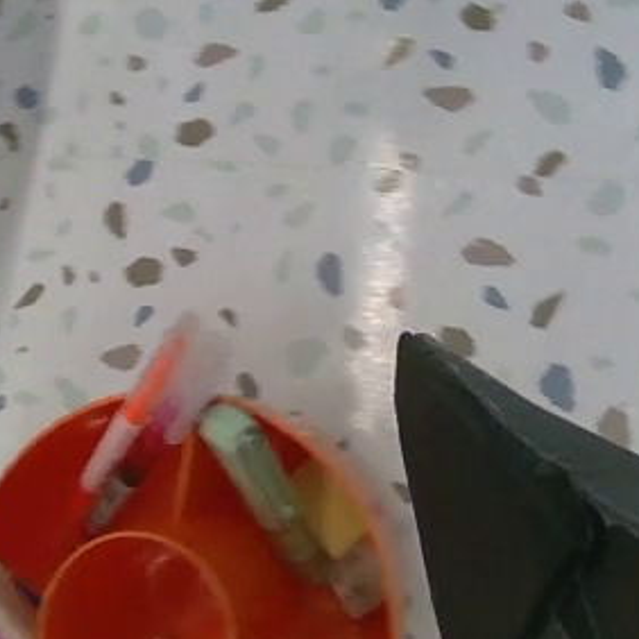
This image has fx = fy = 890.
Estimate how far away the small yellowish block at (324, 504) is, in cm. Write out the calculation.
Real size ≈ 3.2 cm
Edge pixels: (299, 467), (351, 544)
Size in the image = sqrt((351 - 299)^2 + (544 - 467)^2) = 93 px
Distance = focal length * real size / size in the image = 890 * 3.2 / 93 = 30.6 cm
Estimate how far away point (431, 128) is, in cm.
39.0
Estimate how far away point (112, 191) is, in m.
0.433
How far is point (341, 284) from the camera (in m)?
0.386
